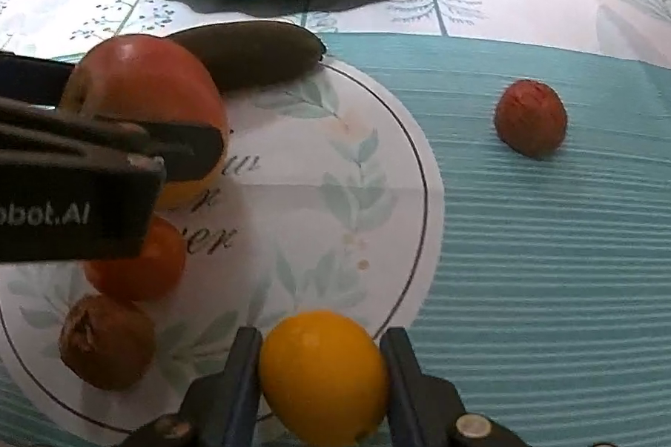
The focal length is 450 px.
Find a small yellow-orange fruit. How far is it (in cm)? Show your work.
Location: (322, 379)
Opposite edges: (265, 399), (384, 360)
Size in the image = √((384 − 265)² + (399 − 360)²) = 125 px
Actual size ≈ 2.9 cm
Distance = focal length × actual size ÷ size in the image = 450 × 2.9 ÷ 125 = 10.4 cm
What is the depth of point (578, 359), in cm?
13.1
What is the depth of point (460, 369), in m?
0.13
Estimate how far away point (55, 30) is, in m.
0.29
